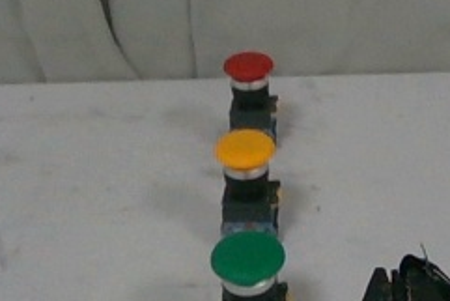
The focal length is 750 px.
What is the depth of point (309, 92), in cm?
67.8
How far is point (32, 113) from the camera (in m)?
0.660
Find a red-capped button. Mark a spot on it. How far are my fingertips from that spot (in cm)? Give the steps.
Where the fingertips would meet: pixel (365, 282), depth ≈ 10.0 cm
Red-capped button: pixel (245, 68), depth ≈ 56.4 cm
Ahead = object depth - fingertip depth = 56.4 - 10.0 = 46.4 cm
Right of the fingertips ≈ -5.5 cm
Down from the fingertips ≈ -5.8 cm
Distance = √(ahead² + right² + down²) = √(46.4² + (-5.5)² + (-5.8)²) = 47.1 cm
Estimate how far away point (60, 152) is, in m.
0.603
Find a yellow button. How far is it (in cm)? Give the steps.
Location: (245, 148)
Edge pixels: (215, 150), (275, 150)
Span in pixels = 275 - 215 = 60 px
True span ≈ 3.8 cm
Depth = focal length · true span / span in pixels = 750 · 3.8 / 60 = 47.5 cm
